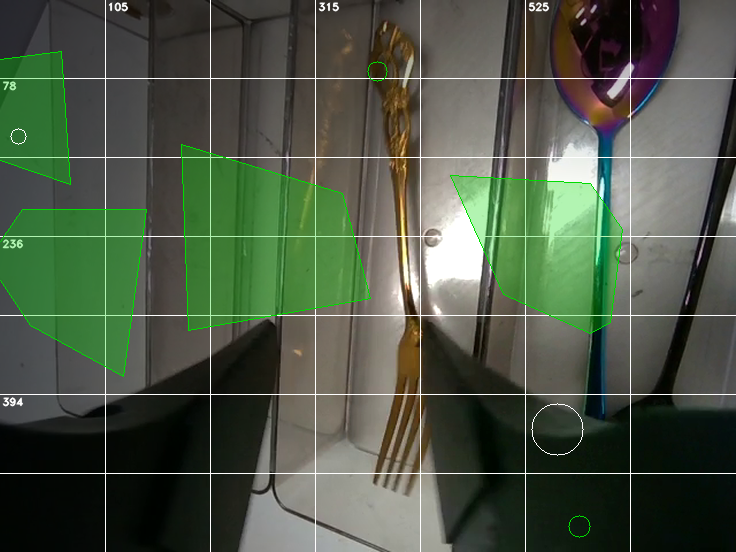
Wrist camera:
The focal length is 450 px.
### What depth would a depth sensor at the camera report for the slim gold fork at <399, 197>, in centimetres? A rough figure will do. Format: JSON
{"estimate_cm": 21}

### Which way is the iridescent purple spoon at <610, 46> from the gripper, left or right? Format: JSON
{"estimate": "right"}

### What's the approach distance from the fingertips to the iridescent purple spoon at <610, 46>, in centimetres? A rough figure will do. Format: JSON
{"estimate_cm": 8}

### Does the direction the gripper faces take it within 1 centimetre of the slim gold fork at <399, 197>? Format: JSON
{"estimate": false}

